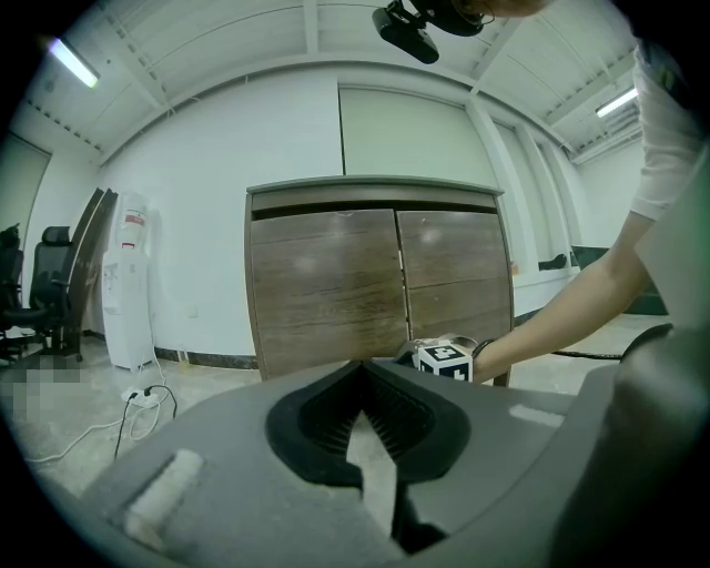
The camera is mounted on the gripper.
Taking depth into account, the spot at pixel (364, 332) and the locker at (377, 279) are 13 cm apart.
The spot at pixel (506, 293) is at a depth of 42 cm.
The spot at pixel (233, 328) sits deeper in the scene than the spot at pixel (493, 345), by 64 cm.
